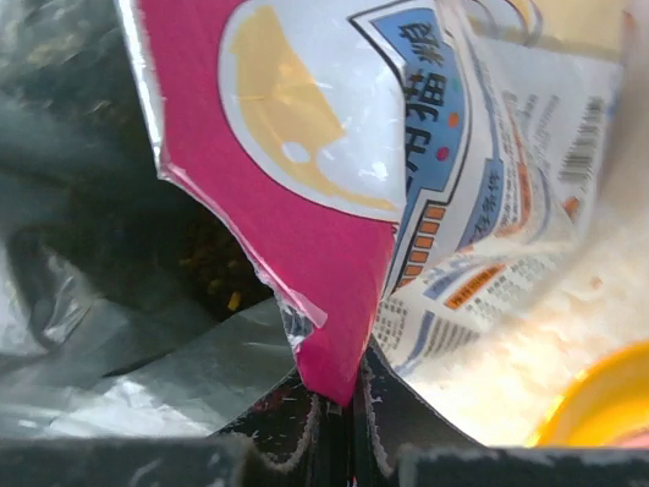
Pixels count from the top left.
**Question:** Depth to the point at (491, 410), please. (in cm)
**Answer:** about 34.7cm

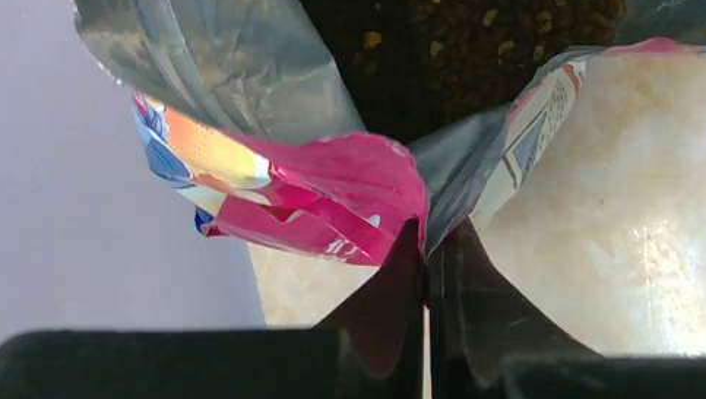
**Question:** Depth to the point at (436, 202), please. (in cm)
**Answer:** about 12.6cm

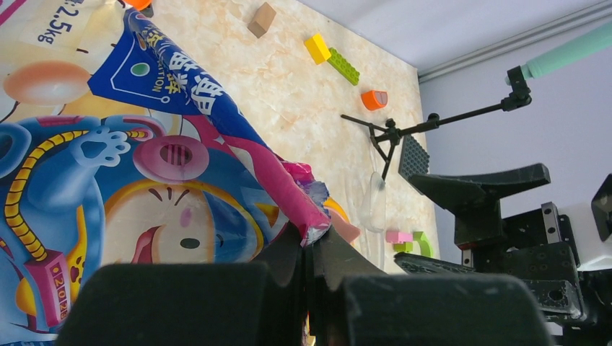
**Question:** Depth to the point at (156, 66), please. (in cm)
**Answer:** about 16.5cm

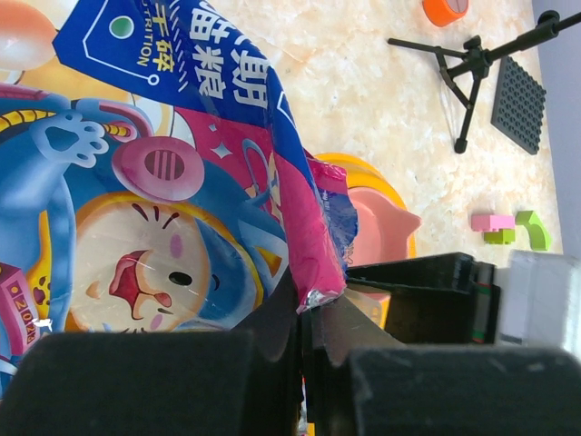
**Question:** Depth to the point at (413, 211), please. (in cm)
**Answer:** about 52.0cm

